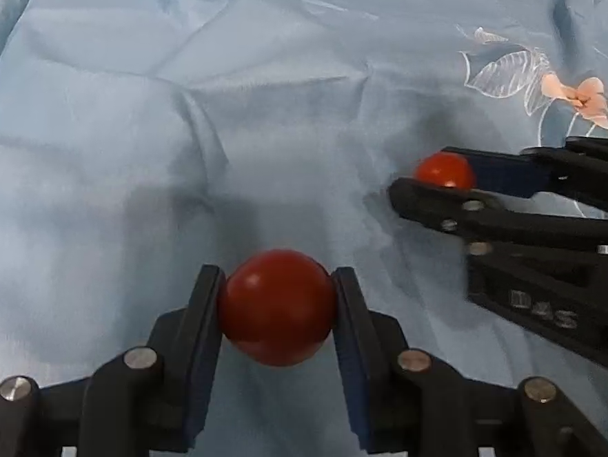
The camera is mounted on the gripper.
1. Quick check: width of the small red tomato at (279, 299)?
29 millimetres
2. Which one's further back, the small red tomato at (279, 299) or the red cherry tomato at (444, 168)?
the red cherry tomato
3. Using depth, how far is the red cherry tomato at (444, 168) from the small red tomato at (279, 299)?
111 millimetres
